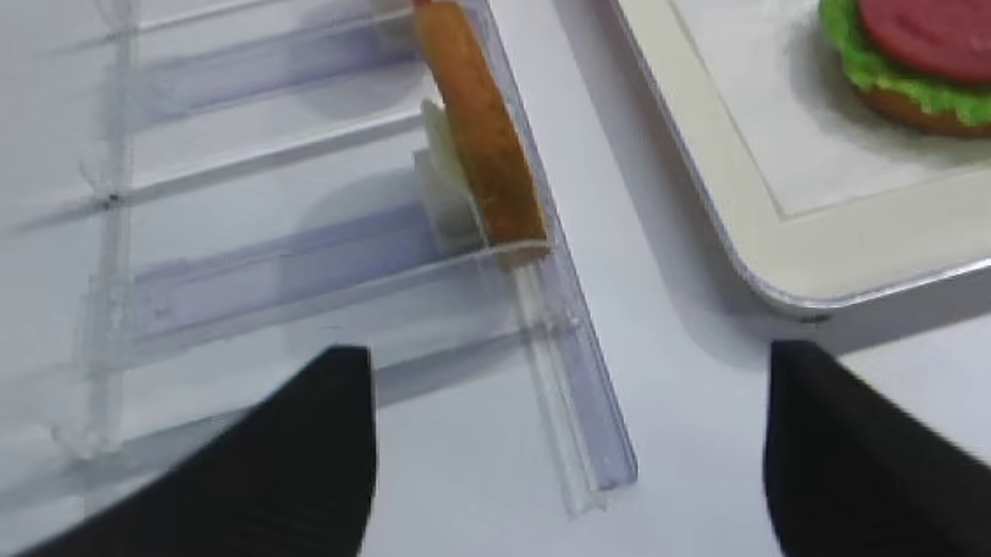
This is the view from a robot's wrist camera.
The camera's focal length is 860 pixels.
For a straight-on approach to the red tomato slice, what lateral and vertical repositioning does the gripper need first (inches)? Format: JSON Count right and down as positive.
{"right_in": 6.6, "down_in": -0.6}

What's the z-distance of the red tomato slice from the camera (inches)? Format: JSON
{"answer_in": 13.9}

